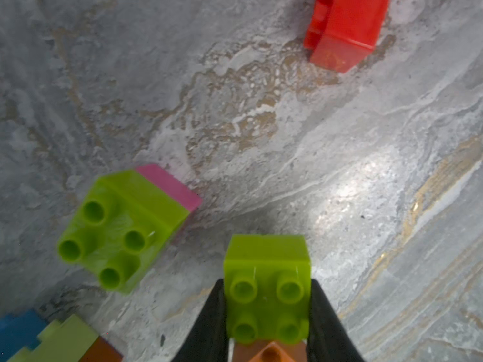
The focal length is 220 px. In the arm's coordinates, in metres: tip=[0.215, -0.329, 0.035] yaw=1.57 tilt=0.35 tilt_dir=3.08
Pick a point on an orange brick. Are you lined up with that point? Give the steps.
Orange brick: at (100, 361)
Spot straight below the gripper: (269, 293)
Error right in the image ≈ -0.092 m
Error up in the image ≈ -0.048 m
Image right, in the arm's axes = (cos(yaw), sin(yaw)) = (cos(1.57), sin(1.57)) = (0.001, 1.000)
Image up, in the arm's axes = (-sin(yaw), cos(yaw)) = (-1.000, 0.001)
Move = error right × image right + error up × image up = -0.092 × (0.001, 1.000) + (-0.048) × (-1.000, 0.001) = (0.048, -0.092) m
New position = tip + move = (0.215, -0.329) + (0.048, -0.092) = (0.263, -0.421) m
Distance to move = √(0.048² + (-0.092)²) = 0.104 m
Lined up (within 0.02 m)? 0.104 ≥ 0.02, so no
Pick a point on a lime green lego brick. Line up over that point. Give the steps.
Lime green lego brick: at (68, 338)
Spot straight below the gripper: (269, 293)
Error right in the image ≈ -0.105 m
Error up in the image ≈ -0.033 m
Image right, in the arm's axes = (cos(yaw), sin(yaw)) = (cos(1.57), sin(1.57)) = (0.001, 1.000)
Image up, in the arm's axes = (-sin(yaw), cos(yaw)) = (-1.000, 0.001)
Move = error right × image right + error up × image up = -0.105 × (0.001, 1.000) + (-0.033) × (-1.000, 0.001) = (0.033, -0.105) m
New position = tip + move = (0.215, -0.329) + (0.033, -0.105) = (0.248, -0.434) m
Distance to move = √(0.033² + (-0.105)²) = 0.110 m
Already lined up (within 0.02 m)? 0.110 ≥ 0.02, so no
